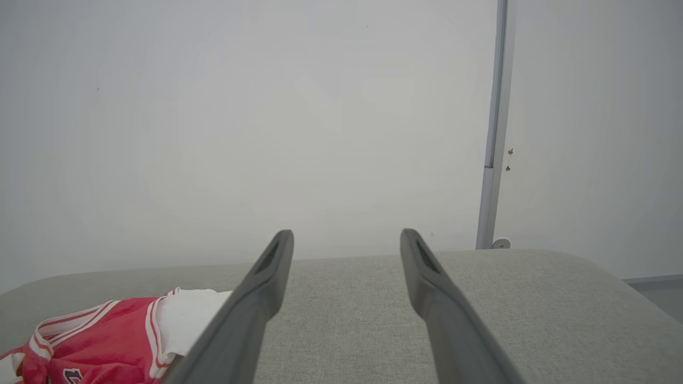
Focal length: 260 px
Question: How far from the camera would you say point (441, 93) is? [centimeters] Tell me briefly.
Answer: 50.4 centimeters from the camera.

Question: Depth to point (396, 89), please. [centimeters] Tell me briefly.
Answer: Depth: 50.5 centimeters.

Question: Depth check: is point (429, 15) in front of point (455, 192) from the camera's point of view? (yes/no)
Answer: yes

